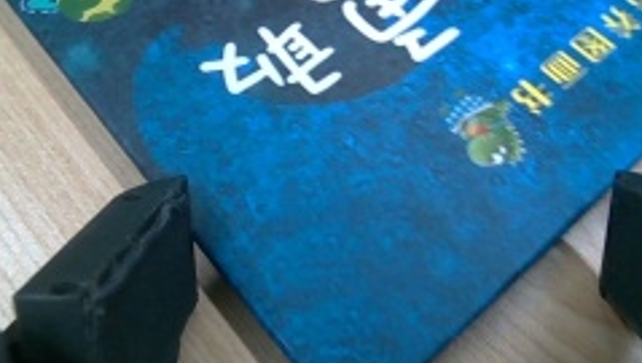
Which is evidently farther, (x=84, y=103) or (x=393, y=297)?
(x=84, y=103)

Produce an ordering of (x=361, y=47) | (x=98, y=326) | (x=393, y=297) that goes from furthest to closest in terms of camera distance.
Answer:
(x=361, y=47) > (x=393, y=297) > (x=98, y=326)

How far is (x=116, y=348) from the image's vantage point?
0.07m

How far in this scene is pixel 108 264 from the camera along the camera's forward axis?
6.6cm

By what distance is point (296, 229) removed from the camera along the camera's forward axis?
10.4 cm

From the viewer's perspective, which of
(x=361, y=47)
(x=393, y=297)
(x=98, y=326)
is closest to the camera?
(x=98, y=326)

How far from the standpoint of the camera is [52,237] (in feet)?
0.37

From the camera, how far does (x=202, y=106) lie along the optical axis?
0.11m

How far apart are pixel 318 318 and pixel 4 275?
59 mm

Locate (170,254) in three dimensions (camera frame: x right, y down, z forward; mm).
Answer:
(-20, 10, 79)

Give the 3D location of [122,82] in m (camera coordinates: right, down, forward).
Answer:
(-0.041, -0.021, 0.122)

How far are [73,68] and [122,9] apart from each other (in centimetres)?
1.7

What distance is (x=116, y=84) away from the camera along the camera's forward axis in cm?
12.2

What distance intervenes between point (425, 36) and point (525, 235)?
1.82 inches

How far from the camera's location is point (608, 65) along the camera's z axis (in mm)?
117

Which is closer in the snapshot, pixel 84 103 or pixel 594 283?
pixel 594 283

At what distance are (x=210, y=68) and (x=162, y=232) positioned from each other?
1.88 inches

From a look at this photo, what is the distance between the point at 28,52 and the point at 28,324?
0.301 feet

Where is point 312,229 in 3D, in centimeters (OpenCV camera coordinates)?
(-0.1, 0.9, 10.4)

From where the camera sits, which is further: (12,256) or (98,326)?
(12,256)

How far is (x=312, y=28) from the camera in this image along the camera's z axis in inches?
4.85

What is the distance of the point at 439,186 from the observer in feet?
0.35

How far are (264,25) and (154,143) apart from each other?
37 millimetres
